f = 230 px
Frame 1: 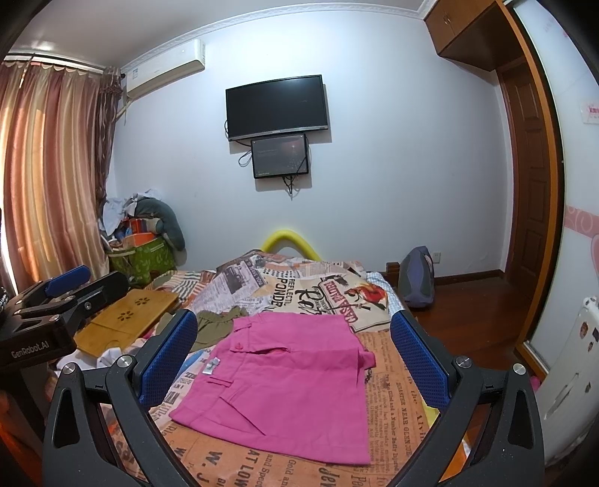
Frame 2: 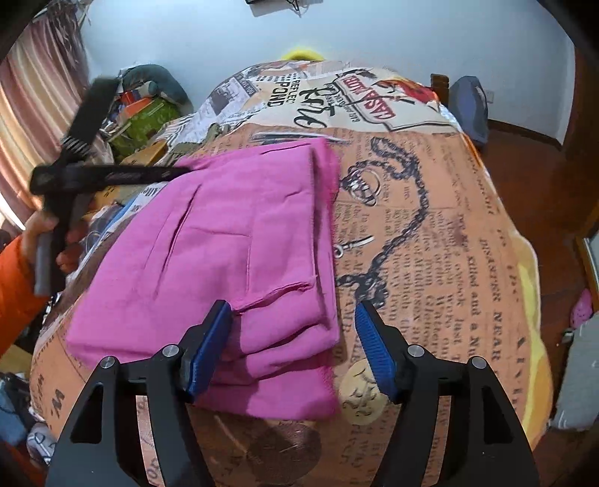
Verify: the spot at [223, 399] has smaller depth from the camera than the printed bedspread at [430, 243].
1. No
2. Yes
2
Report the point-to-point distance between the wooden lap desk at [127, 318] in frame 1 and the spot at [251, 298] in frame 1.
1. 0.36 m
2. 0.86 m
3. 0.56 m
3
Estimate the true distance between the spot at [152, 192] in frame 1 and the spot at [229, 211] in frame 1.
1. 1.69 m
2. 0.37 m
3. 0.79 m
3
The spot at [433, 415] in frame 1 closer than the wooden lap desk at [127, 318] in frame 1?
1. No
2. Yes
2
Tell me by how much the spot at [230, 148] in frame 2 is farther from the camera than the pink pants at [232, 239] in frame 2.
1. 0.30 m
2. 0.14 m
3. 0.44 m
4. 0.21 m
2
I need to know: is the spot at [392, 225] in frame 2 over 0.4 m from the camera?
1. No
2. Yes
1
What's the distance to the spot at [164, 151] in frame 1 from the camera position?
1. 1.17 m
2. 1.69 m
2
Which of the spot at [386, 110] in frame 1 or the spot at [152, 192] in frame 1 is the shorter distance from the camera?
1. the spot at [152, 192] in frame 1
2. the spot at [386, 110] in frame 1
2
